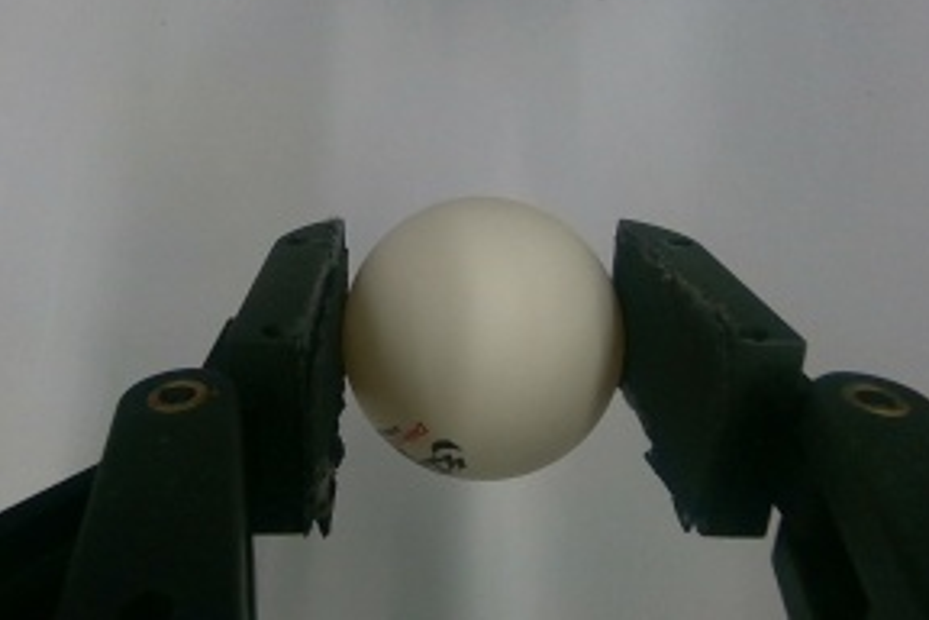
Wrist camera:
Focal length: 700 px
The width of the white ball at <482, 337> is thirty-three millimetres.
Relative to the camera, the white ball at <482, 337> sits at a depth of seventy-eight millimetres.
